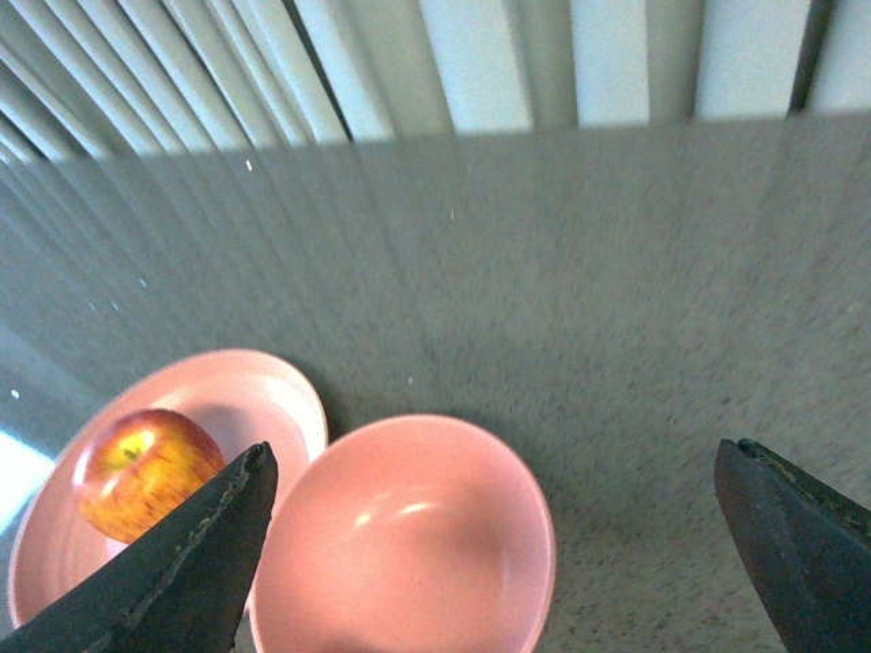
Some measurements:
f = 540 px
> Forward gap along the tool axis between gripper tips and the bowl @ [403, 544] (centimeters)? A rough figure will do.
12 centimeters.
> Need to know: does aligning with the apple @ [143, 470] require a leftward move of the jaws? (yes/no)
Yes.
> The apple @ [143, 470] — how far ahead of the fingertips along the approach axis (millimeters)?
144 millimeters.
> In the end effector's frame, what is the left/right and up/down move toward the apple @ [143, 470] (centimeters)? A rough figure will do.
Left by 17 centimeters, down by 15 centimeters.
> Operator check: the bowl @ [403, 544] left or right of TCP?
Left.
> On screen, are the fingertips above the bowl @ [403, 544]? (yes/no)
Yes.
